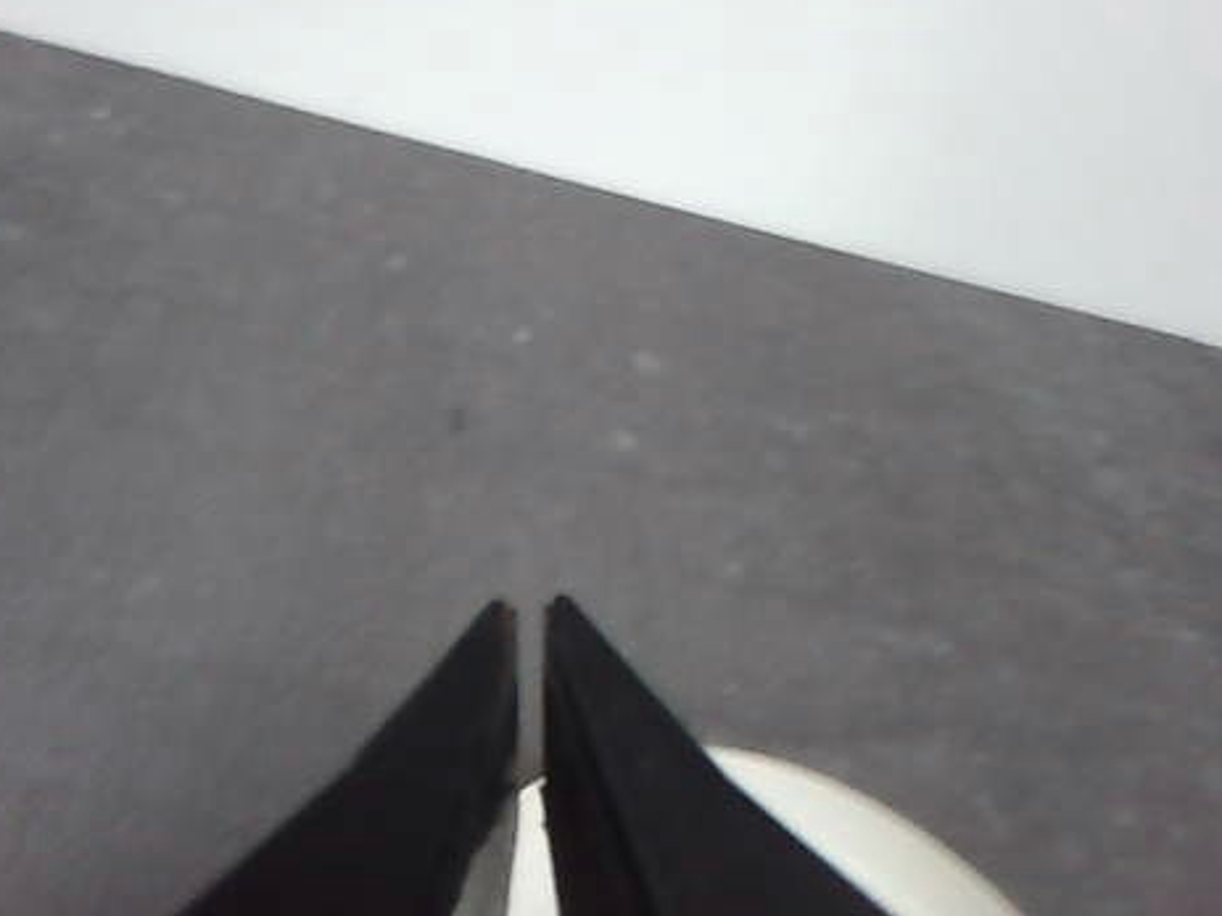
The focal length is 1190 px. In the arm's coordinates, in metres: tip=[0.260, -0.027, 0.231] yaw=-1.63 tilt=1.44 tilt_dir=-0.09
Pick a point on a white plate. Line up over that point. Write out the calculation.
White plate: at (911, 890)
Spot straight below the gripper: below the image
Error right in the image ≈ 0.160 m
Error up in the image ≈ 0.138 m
Image right, in the arm's axes = (cos(yaw), sin(yaw)) = (cos(-1.63), sin(-1.63)) = (-0.059, -0.998)
Image up, in the arm's axes = (-sin(yaw), cos(yaw)) = (0.998, -0.059)
Move = error right * image right + error up * image up = 0.160 * (-0.059, -0.998) + 0.138 * (0.998, -0.059) = (0.128, -0.168) m
Target = tip + move = (0.260, -0.027) + (0.128, -0.168) = (0.388, -0.195) m
Distance to move = sqrt(0.128^2 + (-0.168)^2) = 0.211 m
Already lined up (within 0.02 m)? 0.211 >= 0.02, so no
